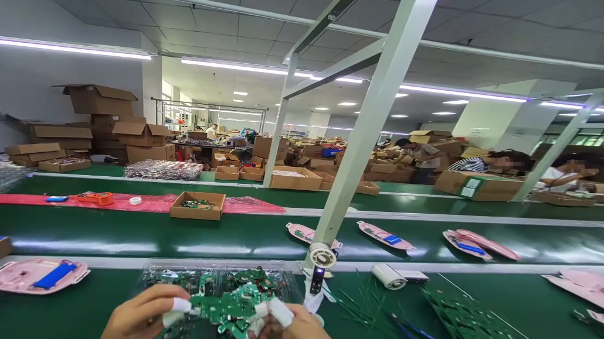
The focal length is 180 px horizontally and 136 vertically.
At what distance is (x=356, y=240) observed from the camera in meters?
0.872

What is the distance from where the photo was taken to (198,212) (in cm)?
69.1

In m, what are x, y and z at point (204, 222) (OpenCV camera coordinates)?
(-0.403, 0.303, 0.705)

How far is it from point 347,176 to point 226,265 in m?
0.450

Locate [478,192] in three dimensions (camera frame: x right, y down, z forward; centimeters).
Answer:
(135.1, 23.9, 203.5)

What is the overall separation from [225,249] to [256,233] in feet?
0.514

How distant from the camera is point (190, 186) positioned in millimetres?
1164

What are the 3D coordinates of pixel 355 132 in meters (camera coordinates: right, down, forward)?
(0.110, -0.110, 0.464)

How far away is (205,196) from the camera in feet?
2.786

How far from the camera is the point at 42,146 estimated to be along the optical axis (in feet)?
2.727

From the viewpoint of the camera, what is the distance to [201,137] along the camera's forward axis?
3.273 meters

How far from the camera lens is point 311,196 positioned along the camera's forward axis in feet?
4.934

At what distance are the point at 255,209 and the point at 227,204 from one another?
0.476 feet

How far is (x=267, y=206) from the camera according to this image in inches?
36.57

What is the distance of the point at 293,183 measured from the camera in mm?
1347

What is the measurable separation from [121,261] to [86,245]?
19.9 centimetres
